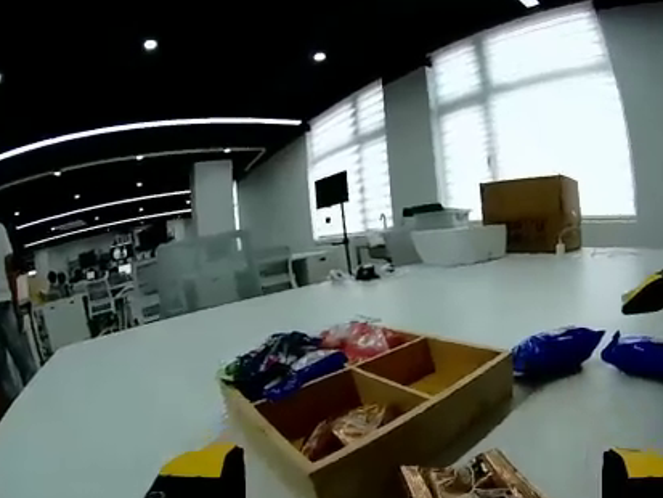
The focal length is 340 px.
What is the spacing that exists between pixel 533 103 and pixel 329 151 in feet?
9.585

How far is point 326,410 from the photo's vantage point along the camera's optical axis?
265 millimetres

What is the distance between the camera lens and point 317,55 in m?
2.808

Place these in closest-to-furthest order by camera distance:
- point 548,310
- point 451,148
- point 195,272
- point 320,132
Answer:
point 548,310
point 195,272
point 451,148
point 320,132

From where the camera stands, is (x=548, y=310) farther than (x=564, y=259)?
No

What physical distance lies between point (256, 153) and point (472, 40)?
15.090ft

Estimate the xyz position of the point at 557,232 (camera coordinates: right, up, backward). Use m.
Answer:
(1.069, 0.114, -1.357)

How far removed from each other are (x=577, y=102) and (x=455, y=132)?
3.901 feet

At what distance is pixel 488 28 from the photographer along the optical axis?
7.599ft

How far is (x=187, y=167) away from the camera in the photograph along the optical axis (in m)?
6.075

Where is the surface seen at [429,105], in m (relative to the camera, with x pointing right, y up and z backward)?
(0.869, 1.430, -2.994)

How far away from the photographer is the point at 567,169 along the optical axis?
1993 mm

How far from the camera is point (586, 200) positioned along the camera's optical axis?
1886 millimetres

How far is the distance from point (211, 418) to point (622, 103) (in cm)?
268.7

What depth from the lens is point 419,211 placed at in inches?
104.34

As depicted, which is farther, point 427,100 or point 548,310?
point 427,100

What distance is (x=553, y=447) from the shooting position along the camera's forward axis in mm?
167

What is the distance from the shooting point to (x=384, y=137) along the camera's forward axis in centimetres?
367.1

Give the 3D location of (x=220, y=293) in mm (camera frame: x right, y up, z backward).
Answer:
(-461, -164, -1327)

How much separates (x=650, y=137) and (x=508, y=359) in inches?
93.15

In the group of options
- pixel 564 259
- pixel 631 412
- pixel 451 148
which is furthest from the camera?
pixel 451 148

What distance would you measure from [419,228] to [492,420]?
8.034 feet

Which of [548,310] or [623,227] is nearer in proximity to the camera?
[548,310]
